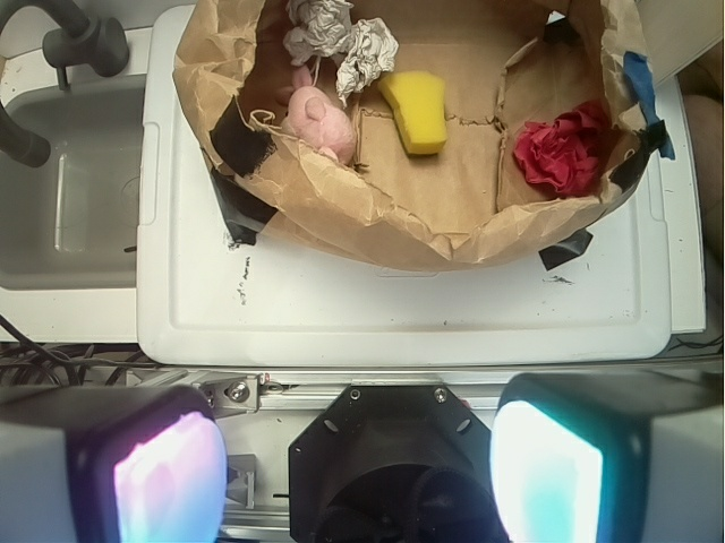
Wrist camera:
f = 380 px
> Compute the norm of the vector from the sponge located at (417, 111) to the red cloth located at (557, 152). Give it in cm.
Around 9.7 cm.
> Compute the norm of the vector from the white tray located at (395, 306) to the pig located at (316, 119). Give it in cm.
Around 13.6 cm.
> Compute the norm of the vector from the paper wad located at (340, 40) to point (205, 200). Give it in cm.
Around 14.5 cm.
